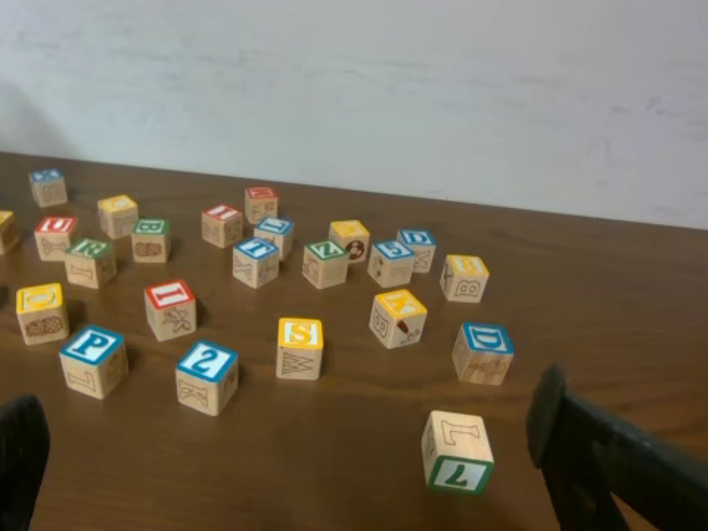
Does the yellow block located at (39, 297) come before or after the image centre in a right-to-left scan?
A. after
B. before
A
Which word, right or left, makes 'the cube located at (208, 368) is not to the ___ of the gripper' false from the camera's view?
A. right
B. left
B
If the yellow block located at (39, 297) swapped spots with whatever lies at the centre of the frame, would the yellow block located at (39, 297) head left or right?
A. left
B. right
B
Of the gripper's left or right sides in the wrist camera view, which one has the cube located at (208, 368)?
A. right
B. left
B
